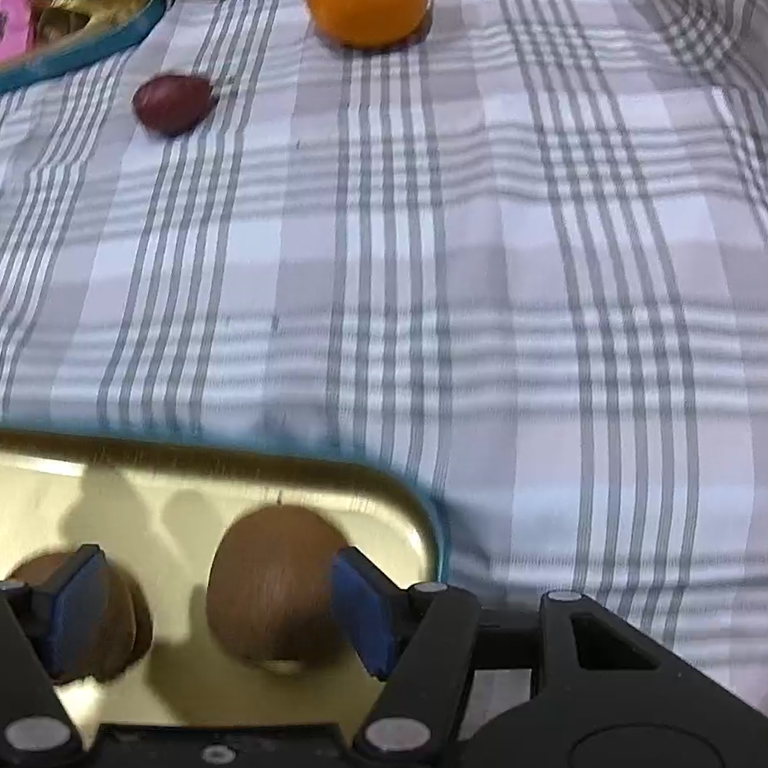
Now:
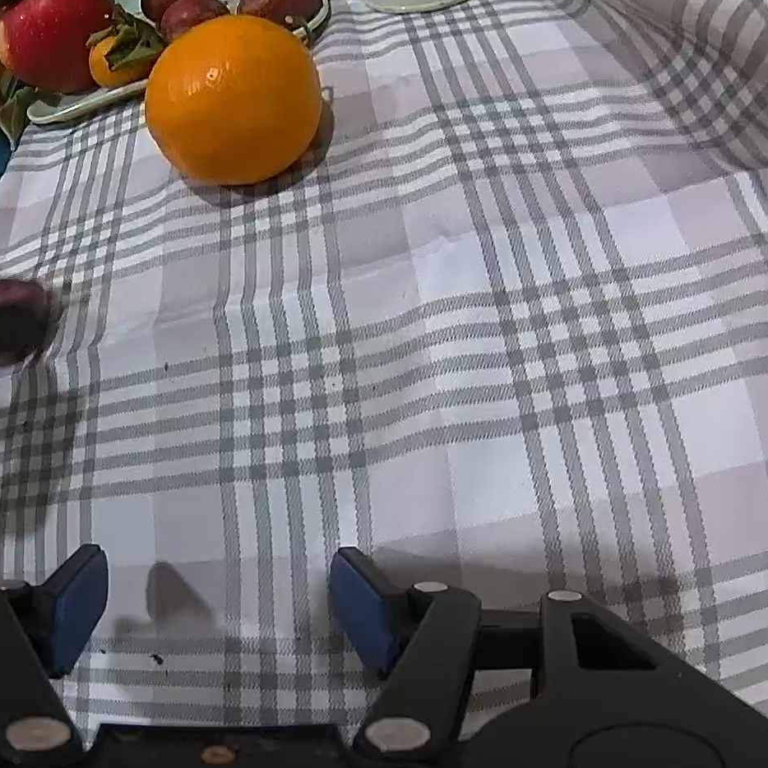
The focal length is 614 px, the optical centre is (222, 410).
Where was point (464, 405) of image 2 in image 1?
[511, 181]
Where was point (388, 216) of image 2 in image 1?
[466, 78]
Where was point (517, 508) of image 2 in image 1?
[546, 241]
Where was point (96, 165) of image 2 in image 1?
[242, 25]
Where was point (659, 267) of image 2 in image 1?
[652, 132]
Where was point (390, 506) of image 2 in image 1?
[459, 229]
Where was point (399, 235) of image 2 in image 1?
[473, 89]
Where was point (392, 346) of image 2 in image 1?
[465, 144]
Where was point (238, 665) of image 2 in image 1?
[341, 323]
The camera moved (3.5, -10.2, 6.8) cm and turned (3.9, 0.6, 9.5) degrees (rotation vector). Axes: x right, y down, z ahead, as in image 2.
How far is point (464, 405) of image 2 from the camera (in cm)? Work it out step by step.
Same point in image 1: (511, 181)
Lens distortion: too large to triangulate
Depth by eye: about 17.3 cm
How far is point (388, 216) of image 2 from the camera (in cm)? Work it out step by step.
Same point in image 1: (466, 78)
Lens distortion: too large to triangulate
Depth by eye: about 21.2 cm
